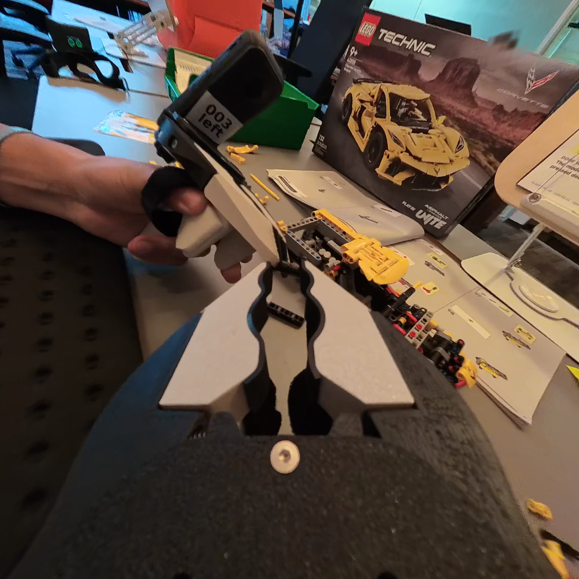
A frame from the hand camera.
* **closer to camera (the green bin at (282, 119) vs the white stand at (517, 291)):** The white stand
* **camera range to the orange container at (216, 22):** 785 millimeters
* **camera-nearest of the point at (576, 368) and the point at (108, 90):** The point at (576, 368)
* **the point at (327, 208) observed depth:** 416 millimeters
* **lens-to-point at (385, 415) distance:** 61 millimeters
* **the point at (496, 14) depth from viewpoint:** 2850 millimeters
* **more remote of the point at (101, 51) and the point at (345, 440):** The point at (101, 51)
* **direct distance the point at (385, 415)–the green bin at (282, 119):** 630 millimeters
